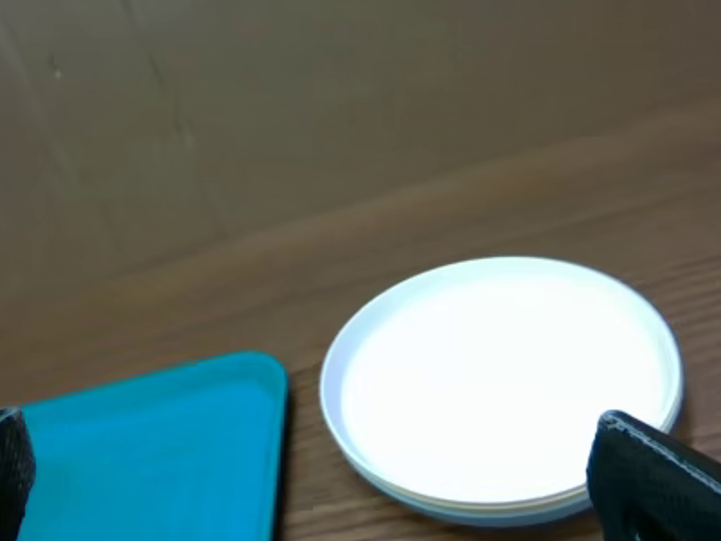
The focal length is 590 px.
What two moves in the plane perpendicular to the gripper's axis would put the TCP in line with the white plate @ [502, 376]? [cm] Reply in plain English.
It's 11.1 centimeters right and 14.6 centimeters down in the gripper's frame.
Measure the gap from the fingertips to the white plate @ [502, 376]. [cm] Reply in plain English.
The white plate is 27.0 centimeters away.
